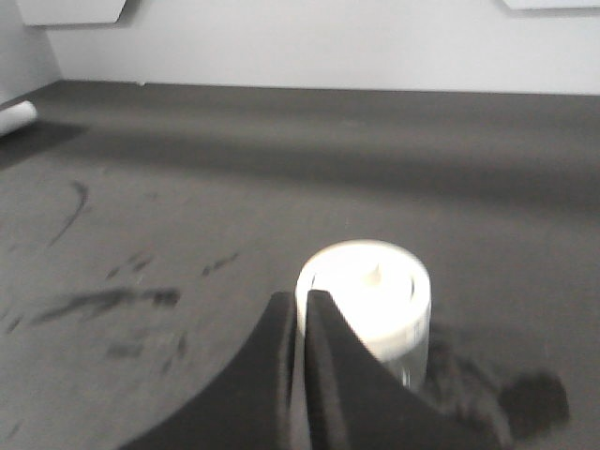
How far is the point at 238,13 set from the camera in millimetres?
846

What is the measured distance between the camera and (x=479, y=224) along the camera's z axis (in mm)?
457

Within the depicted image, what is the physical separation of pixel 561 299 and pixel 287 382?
1.161ft

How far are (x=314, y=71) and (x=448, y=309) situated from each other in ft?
1.950

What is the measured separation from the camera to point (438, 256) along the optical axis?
1.382ft

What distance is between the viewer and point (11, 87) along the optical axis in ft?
3.345

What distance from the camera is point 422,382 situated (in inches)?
12.35

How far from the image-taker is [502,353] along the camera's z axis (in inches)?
12.88

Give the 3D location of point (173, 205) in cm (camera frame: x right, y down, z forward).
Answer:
(-14.9, -0.5, 54.4)

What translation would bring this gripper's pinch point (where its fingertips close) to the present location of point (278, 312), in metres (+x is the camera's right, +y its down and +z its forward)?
(-0.005, -0.007, -0.015)

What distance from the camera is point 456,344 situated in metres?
0.337

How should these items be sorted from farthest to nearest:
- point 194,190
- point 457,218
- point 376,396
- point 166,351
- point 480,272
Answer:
point 194,190
point 457,218
point 480,272
point 166,351
point 376,396

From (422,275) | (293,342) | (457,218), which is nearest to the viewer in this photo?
(293,342)

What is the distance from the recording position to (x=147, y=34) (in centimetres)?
94.3

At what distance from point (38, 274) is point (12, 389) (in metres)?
0.141

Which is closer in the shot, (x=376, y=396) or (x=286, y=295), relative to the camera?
(x=376, y=396)

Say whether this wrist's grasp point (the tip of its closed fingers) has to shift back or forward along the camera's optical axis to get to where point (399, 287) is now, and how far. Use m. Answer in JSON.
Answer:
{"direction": "forward", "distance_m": 0.157}

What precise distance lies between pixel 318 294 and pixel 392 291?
0.174 meters

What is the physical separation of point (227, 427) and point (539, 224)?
455 millimetres

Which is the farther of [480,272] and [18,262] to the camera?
[18,262]

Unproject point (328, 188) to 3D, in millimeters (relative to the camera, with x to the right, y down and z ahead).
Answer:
(33, -25, 545)

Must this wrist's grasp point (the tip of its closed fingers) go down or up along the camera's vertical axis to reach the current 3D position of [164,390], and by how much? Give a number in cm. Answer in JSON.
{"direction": "down", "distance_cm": 9.6}

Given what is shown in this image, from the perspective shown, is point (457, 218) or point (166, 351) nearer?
point (166, 351)

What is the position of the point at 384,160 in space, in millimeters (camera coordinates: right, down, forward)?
(108, -63, 593)

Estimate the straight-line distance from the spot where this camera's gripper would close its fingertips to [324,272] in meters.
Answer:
0.174

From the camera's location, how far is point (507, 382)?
1.013 ft

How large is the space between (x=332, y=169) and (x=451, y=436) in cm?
53.2
